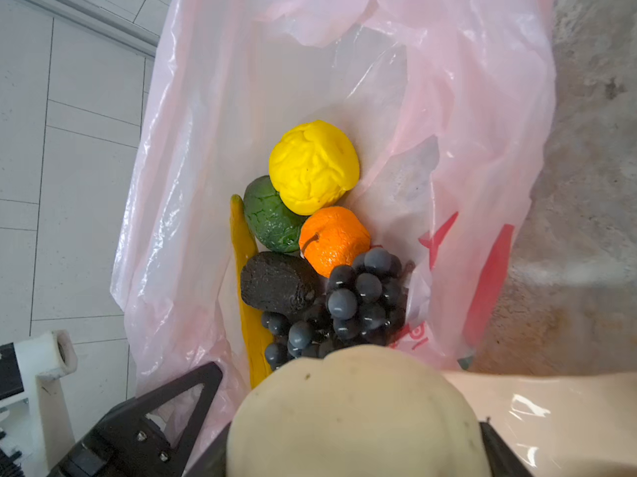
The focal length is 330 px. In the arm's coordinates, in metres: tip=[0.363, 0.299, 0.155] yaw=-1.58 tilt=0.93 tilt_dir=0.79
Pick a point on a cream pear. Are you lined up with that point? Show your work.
Cream pear: at (354, 410)
Where the gripper would land, going straight down: (521, 366)
Error right in the image ~ 0.015 m (measured parallel to the ground, though from here the point appears left of the landing spot)
Error up in the image ~ 0.014 m (measured parallel to the ground, though from here the point appears below the landing spot)
Image right, in the arm's axes = (cos(yaw), sin(yaw)) = (cos(-1.58), sin(-1.58)) = (-0.009, -1.000)
Image up, in the arm's axes = (-sin(yaw), cos(yaw)) = (1.000, -0.009)
Move = error right * image right + error up * image up = 0.015 * (-0.009, -1.000) + 0.014 * (1.000, -0.009) = (0.014, -0.015) m
New position = tip + move = (0.363, 0.299) + (0.014, -0.015) = (0.377, 0.284) m
Distance to move = sqrt(0.014**2 + (-0.015)**2) = 0.021 m
Lined up (within 0.02 m)? 0.021 >= 0.02, so no
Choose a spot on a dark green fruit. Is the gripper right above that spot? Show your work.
Dark green fruit: at (269, 214)
Where the gripper would land, going straight down: (521, 366)
Error right in the image ~ -0.182 m
Error up in the image ~ 0.104 m
Image right, in the arm's axes = (cos(yaw), sin(yaw)) = (cos(-1.58), sin(-1.58)) = (-0.009, -1.000)
Image up, in the arm's axes = (-sin(yaw), cos(yaw)) = (1.000, -0.009)
Move = error right * image right + error up * image up = -0.182 * (-0.009, -1.000) + 0.104 * (1.000, -0.009) = (0.106, 0.181) m
New position = tip + move = (0.363, 0.299) + (0.106, 0.181) = (0.469, 0.480) m
Distance to move = sqrt(0.106**2 + 0.181**2) = 0.210 m
Lined up (within 0.02 m)? 0.210 >= 0.02, so no
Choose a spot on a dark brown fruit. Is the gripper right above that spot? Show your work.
Dark brown fruit: at (279, 283)
Where the gripper would land, going straight down: (521, 366)
Error right in the image ~ -0.178 m
Error up in the image ~ 0.048 m
Image right, in the arm's axes = (cos(yaw), sin(yaw)) = (cos(-1.58), sin(-1.58)) = (-0.009, -1.000)
Image up, in the arm's axes = (-sin(yaw), cos(yaw)) = (1.000, -0.009)
Move = error right * image right + error up * image up = -0.178 * (-0.009, -1.000) + 0.048 * (1.000, -0.009) = (0.050, 0.178) m
New position = tip + move = (0.363, 0.299) + (0.050, 0.178) = (0.413, 0.477) m
Distance to move = sqrt(0.050**2 + 0.178**2) = 0.185 m
Lined up (within 0.02 m)? 0.185 >= 0.02, so no
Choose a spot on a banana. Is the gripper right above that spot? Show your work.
Banana: at (242, 255)
Where the gripper would land, going straight down: (521, 366)
Error right in the image ~ -0.235 m
Error up in the image ~ 0.076 m
Image right, in the arm's axes = (cos(yaw), sin(yaw)) = (cos(-1.58), sin(-1.58)) = (-0.009, -1.000)
Image up, in the arm's axes = (-sin(yaw), cos(yaw)) = (1.000, -0.009)
Move = error right * image right + error up * image up = -0.235 * (-0.009, -1.000) + 0.076 * (1.000, -0.009) = (0.078, 0.234) m
New position = tip + move = (0.363, 0.299) + (0.078, 0.234) = (0.441, 0.533) m
Distance to move = sqrt(0.078**2 + 0.234**2) = 0.247 m
Lined up (within 0.02 m)? 0.247 >= 0.02, so no
